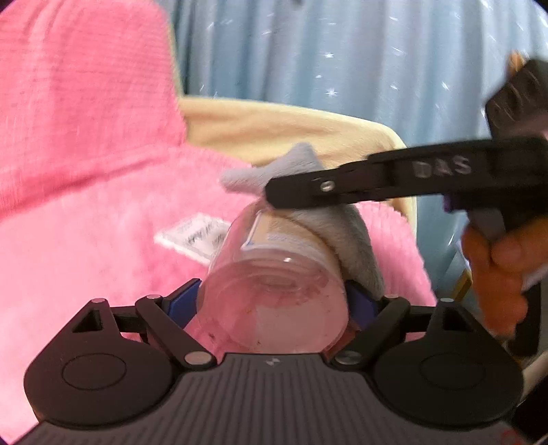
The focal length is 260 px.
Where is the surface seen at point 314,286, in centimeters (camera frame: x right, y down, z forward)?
(1.7, 2.7, 11.0)

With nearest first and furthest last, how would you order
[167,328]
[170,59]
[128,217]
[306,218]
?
[167,328], [306,218], [128,217], [170,59]

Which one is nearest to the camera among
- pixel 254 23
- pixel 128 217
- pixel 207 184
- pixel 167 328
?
pixel 167 328

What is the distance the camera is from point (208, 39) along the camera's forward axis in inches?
21.91

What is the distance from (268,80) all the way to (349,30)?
0.265 meters

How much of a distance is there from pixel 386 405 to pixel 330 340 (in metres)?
0.073

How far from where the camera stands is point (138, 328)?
86 mm

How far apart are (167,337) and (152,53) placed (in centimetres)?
61.2

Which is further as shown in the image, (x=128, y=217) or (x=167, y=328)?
(x=128, y=217)

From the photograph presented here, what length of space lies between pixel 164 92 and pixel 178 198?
33.4 cm

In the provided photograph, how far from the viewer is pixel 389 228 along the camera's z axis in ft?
1.256

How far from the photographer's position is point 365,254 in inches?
5.16

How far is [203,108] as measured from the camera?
0.553 m

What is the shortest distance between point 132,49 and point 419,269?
2.142 feet

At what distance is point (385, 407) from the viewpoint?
0.041 meters

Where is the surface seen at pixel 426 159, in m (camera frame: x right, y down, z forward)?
(0.061, -0.026, 0.088)

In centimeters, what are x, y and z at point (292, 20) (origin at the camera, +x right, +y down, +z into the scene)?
(4.6, -53.6, 51.8)

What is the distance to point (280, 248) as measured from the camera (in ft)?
0.355

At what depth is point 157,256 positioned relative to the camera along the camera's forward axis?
0.739ft

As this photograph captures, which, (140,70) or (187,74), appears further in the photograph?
(187,74)

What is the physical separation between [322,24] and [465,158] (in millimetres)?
664

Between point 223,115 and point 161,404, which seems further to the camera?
point 223,115

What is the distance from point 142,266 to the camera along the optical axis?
0.207 metres
